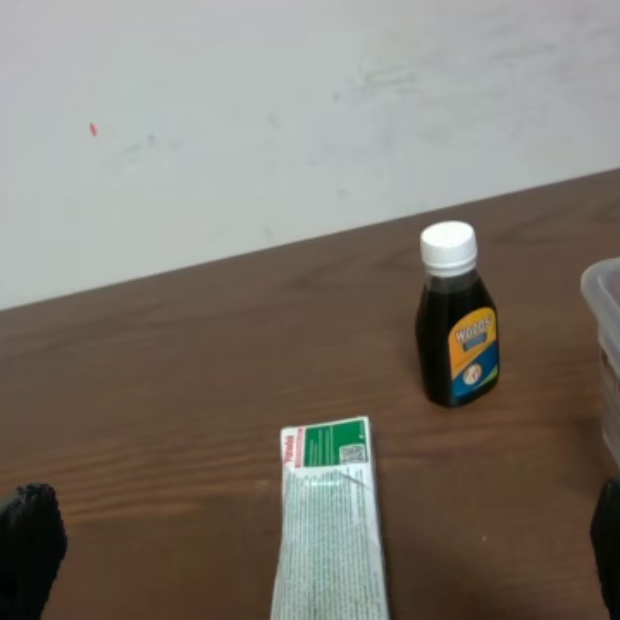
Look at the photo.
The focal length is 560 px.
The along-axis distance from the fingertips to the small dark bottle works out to 21 cm.
